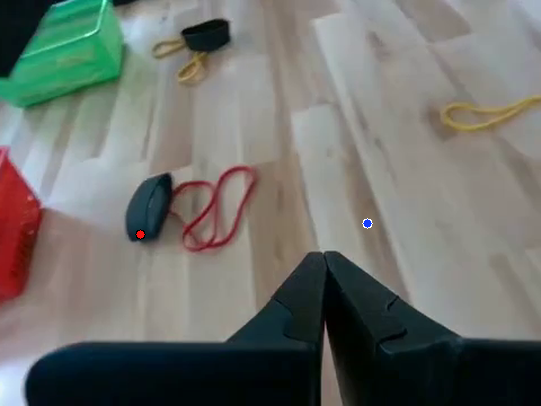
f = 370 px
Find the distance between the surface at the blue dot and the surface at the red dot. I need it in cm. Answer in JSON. {"value_cm": 15.5}
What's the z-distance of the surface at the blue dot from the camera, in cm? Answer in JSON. {"value_cm": 23.0}
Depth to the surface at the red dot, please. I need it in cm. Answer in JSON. {"value_cm": 25.9}
